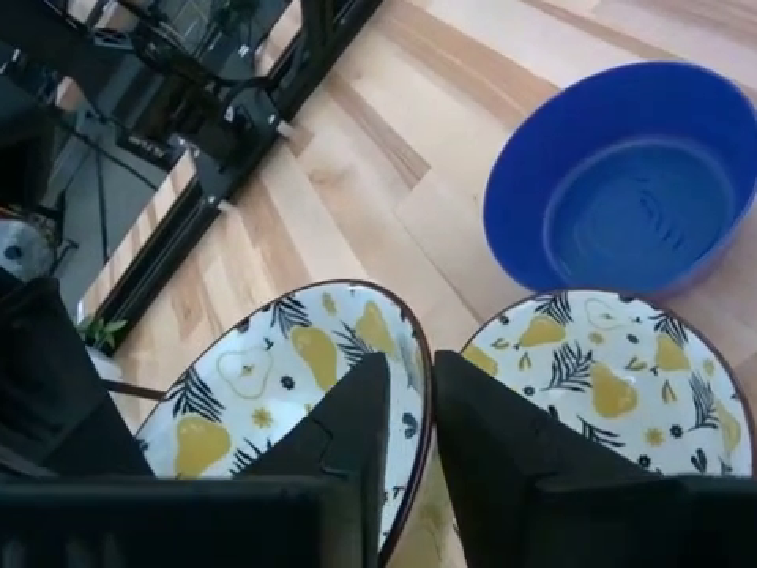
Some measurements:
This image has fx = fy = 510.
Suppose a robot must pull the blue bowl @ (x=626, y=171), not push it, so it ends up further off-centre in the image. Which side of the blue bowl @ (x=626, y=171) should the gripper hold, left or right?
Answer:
Right.
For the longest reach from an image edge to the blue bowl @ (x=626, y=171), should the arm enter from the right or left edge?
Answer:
Left.
